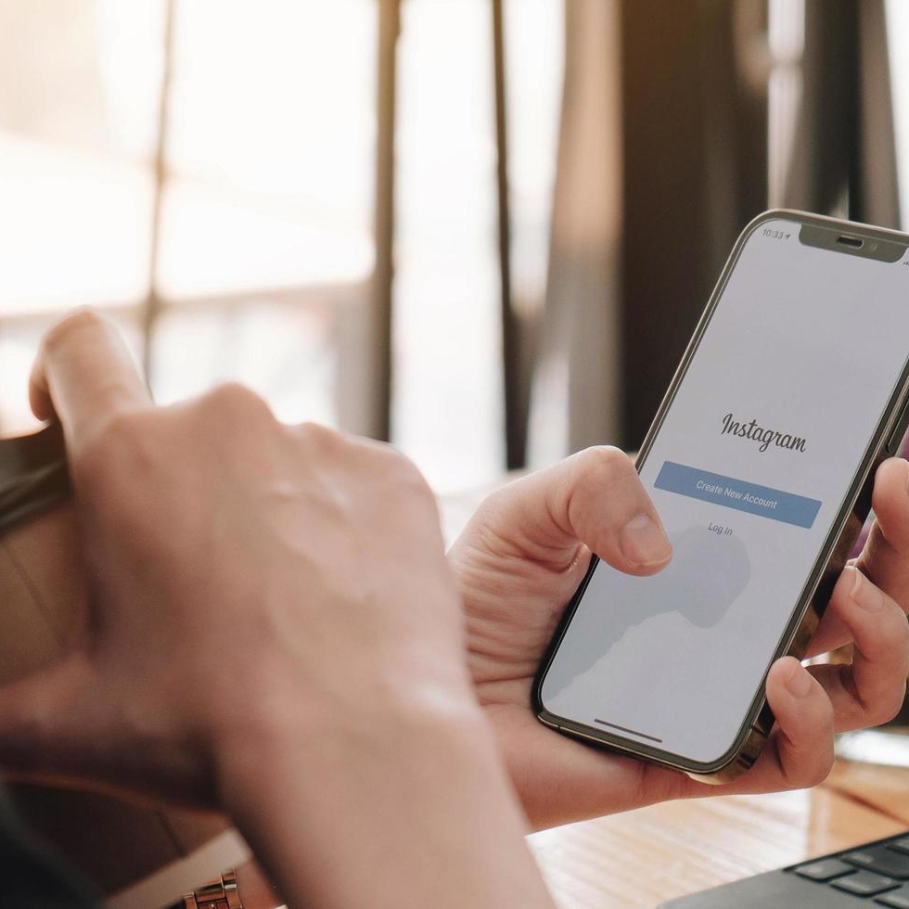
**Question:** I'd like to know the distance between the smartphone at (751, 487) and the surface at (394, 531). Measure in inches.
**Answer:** 6.6 inches

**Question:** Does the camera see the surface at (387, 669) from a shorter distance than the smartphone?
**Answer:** yes

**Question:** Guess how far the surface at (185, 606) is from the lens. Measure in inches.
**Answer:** 15.7 inches

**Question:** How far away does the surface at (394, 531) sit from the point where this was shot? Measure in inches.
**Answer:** 16.7 inches

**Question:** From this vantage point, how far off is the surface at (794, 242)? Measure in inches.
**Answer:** 23.0 inches

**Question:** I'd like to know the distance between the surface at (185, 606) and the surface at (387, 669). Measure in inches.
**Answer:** 1.6 inches

